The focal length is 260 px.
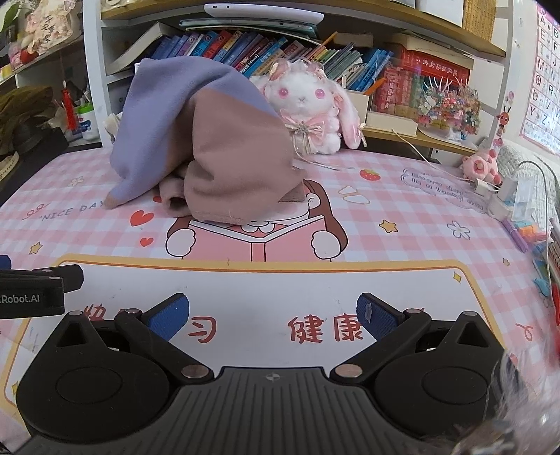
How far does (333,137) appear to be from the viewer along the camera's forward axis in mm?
439

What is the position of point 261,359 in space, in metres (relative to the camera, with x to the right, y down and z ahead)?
(-0.007, 0.097, 0.183)

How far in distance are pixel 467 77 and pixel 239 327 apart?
0.740 meters

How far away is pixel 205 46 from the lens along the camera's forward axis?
44.7cm

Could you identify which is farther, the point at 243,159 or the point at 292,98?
the point at 292,98

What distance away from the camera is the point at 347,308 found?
22.1 centimetres

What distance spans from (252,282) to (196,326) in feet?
0.219

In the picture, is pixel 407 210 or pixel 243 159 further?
pixel 407 210

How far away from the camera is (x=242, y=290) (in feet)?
0.767

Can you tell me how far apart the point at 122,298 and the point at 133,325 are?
0.572 ft

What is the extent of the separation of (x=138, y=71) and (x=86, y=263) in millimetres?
271

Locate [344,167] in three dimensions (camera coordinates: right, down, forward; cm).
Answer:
(12.9, -11.4, 43.1)

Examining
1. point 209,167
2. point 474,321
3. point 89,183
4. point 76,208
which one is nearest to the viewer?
point 474,321

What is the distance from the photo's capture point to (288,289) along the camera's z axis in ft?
0.775

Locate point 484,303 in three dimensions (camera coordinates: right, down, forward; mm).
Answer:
(242, 80, 214)

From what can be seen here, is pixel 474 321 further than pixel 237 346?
No

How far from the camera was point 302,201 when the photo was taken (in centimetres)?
34.3

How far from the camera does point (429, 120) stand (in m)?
0.490

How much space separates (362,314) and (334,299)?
11.0 cm

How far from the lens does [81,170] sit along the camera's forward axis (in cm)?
42.7

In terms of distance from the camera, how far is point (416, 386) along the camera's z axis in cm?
4.5

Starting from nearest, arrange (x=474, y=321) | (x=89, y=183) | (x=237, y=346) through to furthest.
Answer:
(x=474, y=321) → (x=237, y=346) → (x=89, y=183)

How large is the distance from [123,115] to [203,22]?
26.7 centimetres
